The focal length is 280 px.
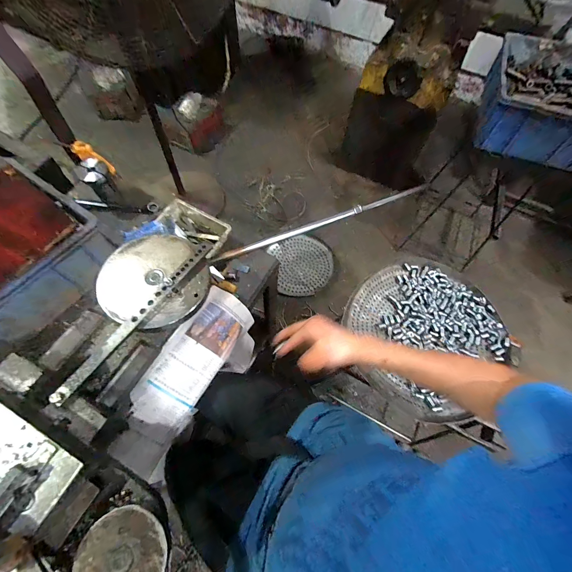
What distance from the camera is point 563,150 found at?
935mm

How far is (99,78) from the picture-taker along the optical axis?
194.2 centimetres

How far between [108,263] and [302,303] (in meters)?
1.01

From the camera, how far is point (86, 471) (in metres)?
0.37

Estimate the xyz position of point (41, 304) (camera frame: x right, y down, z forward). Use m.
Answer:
(-0.485, 0.036, 0.563)

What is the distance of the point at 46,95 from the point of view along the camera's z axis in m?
0.63

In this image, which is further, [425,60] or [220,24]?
[220,24]

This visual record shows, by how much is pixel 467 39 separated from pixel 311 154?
0.90m

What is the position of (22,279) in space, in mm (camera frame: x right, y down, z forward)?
(-478, -12, 516)

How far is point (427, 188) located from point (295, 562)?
178.0 cm

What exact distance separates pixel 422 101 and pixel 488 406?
1561mm

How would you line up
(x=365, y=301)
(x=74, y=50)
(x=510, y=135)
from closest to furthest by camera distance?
(x=365, y=301) < (x=510, y=135) < (x=74, y=50)

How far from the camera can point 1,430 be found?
0.35m

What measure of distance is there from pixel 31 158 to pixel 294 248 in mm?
1104

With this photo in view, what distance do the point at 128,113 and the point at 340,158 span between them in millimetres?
1615

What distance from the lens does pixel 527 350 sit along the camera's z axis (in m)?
1.62

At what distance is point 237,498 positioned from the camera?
59.7 cm

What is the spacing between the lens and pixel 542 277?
1511mm

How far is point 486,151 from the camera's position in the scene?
3.313ft

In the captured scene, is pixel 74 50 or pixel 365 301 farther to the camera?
pixel 74 50

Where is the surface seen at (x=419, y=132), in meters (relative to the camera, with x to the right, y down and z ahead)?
(0.760, -0.875, 1.618)

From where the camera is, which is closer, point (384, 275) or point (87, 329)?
point (87, 329)

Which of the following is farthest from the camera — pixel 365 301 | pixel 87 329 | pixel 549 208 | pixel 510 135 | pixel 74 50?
pixel 74 50
